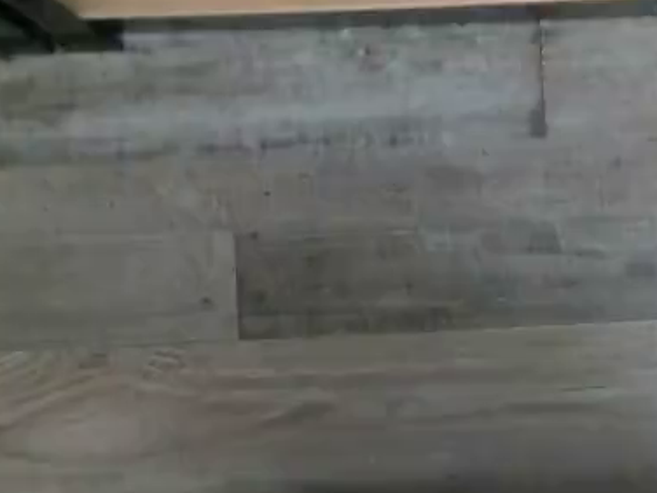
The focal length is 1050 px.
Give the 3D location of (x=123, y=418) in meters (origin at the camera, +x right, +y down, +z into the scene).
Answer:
(-0.156, 0.132, 0.820)

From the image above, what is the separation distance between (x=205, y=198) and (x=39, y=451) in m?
0.232

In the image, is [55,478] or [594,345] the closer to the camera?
[594,345]

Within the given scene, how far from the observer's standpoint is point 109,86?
848 millimetres

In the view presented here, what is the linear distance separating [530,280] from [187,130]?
28.8 centimetres

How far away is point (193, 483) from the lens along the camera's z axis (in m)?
0.806

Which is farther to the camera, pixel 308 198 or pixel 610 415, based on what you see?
pixel 308 198

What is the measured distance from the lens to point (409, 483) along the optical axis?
2.558 feet

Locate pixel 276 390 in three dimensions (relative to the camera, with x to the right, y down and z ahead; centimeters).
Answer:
(-3.9, 11.0, 80.3)

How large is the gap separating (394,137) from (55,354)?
309 mm

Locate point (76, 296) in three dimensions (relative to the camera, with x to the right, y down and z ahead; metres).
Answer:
(-0.193, 0.039, 0.835)

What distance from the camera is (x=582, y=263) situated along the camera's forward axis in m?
0.776

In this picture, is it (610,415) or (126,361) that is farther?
(126,361)

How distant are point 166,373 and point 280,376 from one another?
8.8 centimetres

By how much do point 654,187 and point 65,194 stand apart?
450mm

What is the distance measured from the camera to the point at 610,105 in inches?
30.96

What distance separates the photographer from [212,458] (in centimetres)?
80.6

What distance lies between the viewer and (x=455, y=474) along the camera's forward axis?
0.775 m

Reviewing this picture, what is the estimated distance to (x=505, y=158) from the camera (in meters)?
0.794

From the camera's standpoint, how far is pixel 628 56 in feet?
2.587

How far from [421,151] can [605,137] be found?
0.139 m
